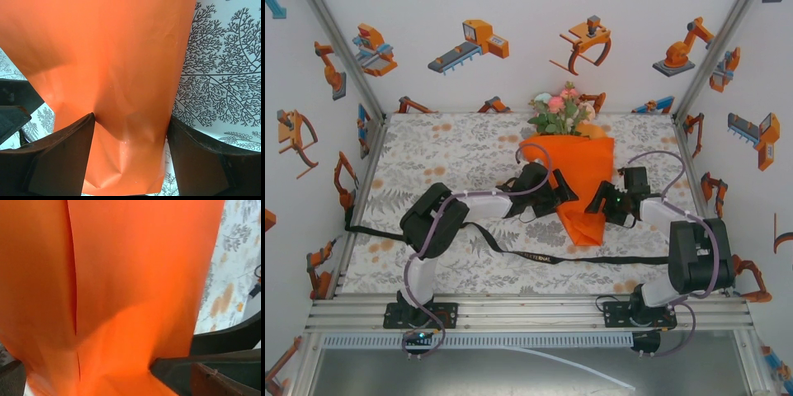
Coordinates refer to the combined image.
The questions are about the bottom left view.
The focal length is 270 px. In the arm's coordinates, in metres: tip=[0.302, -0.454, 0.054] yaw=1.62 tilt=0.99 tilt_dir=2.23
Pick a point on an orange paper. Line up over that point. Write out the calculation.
Orange paper: pixel (127, 271)
Where the gripper would land: (90, 360)
Error right in the picture ≈ 0.031 m
Error up in the picture ≈ 0.048 m
Picture right, in the arm's axes = (cos(yaw), sin(yaw)) = (cos(1.62), sin(1.62)) = (-0.049, 0.999)
Picture up, in the arm's axes = (-sin(yaw), cos(yaw)) = (-0.999, -0.049)
Move = error right * picture right + error up * picture up = 0.031 * (-0.049, 0.999) + 0.048 * (-0.999, -0.049) = (-0.049, 0.029) m
New position = tip + move = (0.302, -0.454) + (-0.049, 0.029) = (0.253, -0.425) m
Distance to move = sqrt((-0.049)^2 + 0.029^2) = 0.057 m
Already lined up (within 0.02 m)? 0.057 >= 0.02, so no
